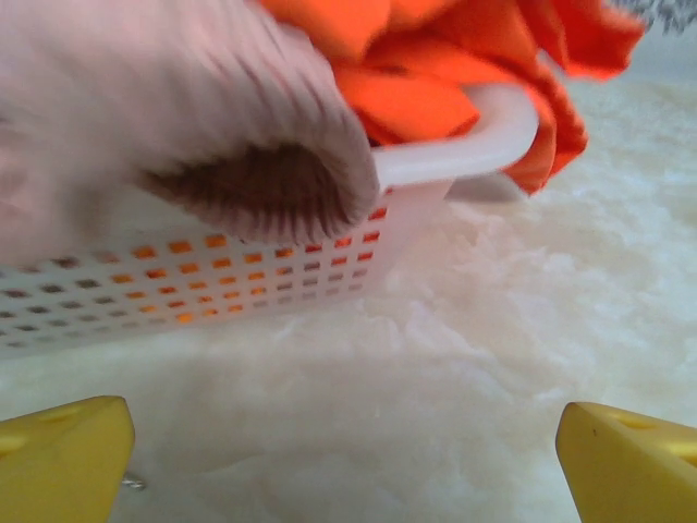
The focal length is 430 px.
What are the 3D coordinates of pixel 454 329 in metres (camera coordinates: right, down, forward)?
(0.054, 0.031, 0.203)

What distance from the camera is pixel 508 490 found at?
15.5 centimetres

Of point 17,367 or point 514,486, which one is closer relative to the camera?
point 514,486

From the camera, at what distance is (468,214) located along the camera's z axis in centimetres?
26.3

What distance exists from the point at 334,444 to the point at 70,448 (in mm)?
107

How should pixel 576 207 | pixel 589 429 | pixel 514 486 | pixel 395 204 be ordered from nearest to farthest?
pixel 589 429
pixel 395 204
pixel 514 486
pixel 576 207

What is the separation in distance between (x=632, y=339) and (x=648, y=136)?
22.3cm

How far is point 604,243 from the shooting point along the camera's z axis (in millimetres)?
249

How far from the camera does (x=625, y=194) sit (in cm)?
28.4

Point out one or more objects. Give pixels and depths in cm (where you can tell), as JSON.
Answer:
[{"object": "basket wall", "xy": [219, 283], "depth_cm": 15.3}, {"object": "red-orange shorts", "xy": [457, 65], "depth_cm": 13.8}, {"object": "pink shorts", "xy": [164, 121]}]

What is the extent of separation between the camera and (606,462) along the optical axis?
7.9cm

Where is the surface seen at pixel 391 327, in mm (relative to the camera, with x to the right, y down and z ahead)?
(24, 29, 203)

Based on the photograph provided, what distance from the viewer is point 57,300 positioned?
0.136m

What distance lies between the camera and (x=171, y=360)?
0.187 meters

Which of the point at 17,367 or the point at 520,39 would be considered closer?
the point at 520,39

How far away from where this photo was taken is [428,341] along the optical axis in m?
0.198

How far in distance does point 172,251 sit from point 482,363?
0.139 m

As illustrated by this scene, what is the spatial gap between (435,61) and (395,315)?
0.115m
